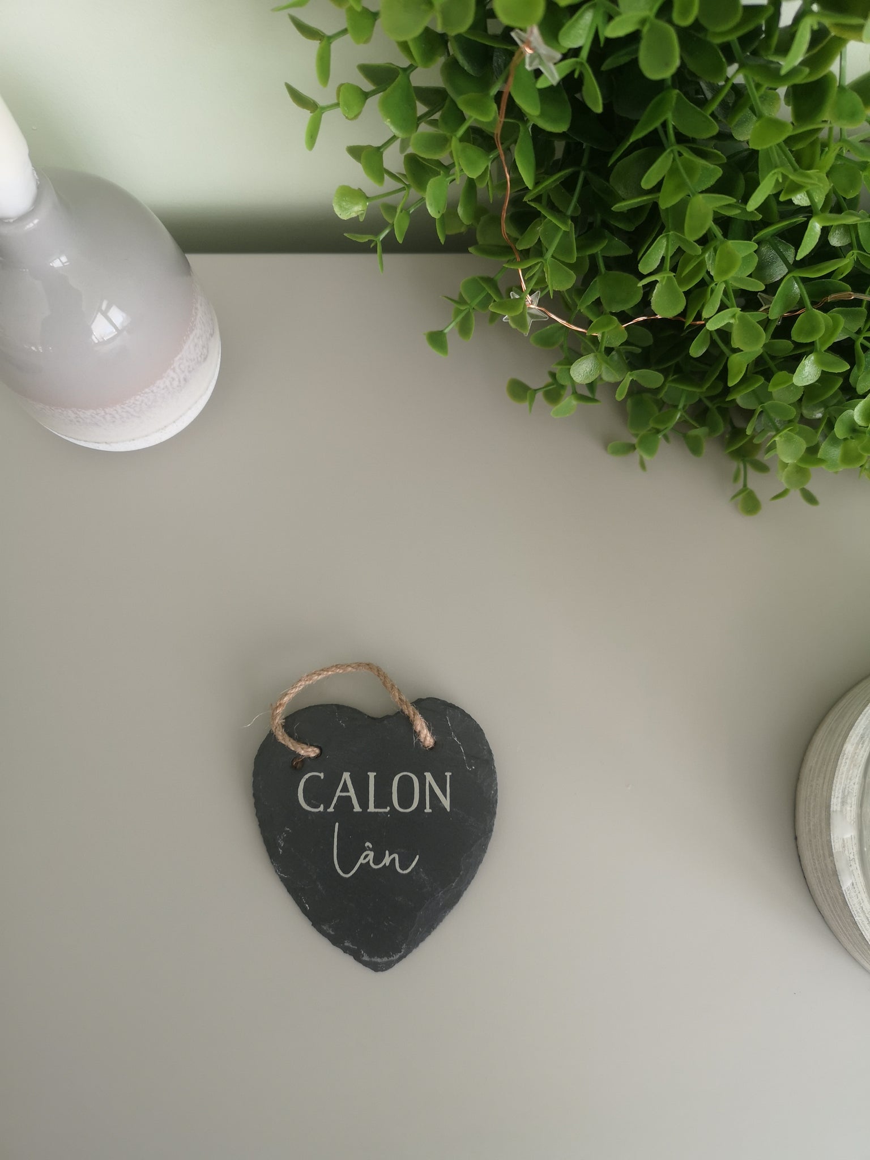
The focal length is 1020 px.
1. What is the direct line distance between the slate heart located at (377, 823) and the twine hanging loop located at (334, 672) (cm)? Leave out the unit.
6.0
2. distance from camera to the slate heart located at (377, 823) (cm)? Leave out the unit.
39.1
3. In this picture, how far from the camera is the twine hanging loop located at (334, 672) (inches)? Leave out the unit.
15.6
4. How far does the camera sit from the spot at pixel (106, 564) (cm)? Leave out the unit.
42.6
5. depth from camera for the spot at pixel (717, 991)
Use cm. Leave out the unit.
38.1
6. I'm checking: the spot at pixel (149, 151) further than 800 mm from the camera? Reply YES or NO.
NO
